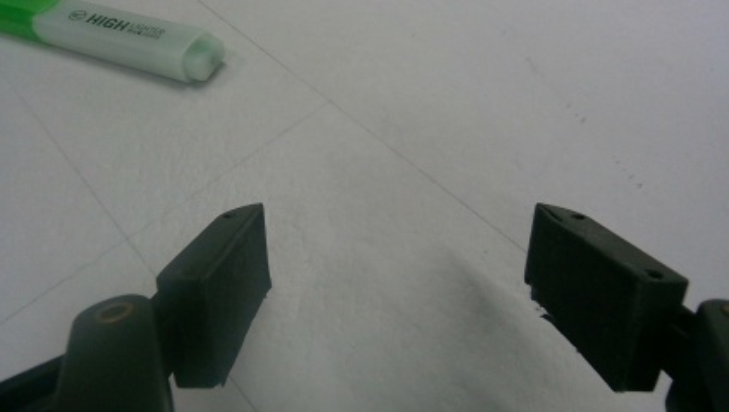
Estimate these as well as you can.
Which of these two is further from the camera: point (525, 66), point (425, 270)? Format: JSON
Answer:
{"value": "point (525, 66)"}
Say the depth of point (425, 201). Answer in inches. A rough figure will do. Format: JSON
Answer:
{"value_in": 5}
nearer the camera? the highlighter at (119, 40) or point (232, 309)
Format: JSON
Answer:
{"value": "point (232, 309)"}
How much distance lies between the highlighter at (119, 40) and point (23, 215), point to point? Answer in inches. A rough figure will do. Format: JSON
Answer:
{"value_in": 3}
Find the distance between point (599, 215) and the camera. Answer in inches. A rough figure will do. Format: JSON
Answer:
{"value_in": 5}
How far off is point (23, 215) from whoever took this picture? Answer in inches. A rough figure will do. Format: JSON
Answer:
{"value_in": 5}
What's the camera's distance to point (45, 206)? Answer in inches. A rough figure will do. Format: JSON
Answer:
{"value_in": 5}
